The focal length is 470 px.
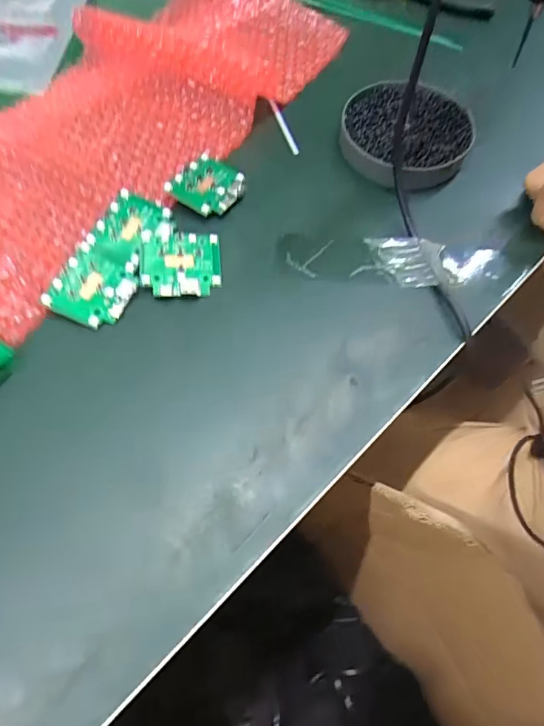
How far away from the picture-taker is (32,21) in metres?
0.51

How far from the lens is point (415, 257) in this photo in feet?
1.19

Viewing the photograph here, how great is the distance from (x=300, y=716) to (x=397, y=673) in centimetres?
15.3

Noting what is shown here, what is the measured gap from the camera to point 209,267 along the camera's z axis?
0.36 m

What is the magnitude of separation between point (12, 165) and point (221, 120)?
185mm

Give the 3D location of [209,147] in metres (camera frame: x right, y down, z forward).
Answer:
(-0.056, -0.193, 0.417)

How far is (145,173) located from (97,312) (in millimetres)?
140

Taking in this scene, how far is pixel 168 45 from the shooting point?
419mm

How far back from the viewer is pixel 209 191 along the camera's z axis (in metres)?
0.39

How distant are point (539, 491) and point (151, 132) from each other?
0.51m

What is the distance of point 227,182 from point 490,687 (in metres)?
0.52

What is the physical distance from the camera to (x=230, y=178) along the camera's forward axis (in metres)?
0.40

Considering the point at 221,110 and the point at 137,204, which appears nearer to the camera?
the point at 137,204

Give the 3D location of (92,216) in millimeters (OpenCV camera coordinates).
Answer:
(-146, -119, 380)

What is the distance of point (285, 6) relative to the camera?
19.06 inches

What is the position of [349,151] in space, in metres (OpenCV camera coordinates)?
(0.067, -0.182, 0.402)

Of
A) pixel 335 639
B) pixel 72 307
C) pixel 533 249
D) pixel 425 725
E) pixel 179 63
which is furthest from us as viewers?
pixel 335 639

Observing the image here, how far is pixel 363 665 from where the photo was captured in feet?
2.34

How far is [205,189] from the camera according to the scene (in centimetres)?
39.0

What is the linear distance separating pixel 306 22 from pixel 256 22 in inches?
2.05

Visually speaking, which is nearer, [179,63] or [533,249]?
[533,249]

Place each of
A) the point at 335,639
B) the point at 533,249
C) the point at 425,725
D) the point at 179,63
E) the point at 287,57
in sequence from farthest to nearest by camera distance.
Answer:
the point at 335,639
the point at 425,725
the point at 287,57
the point at 179,63
the point at 533,249

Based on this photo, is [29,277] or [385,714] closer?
[29,277]
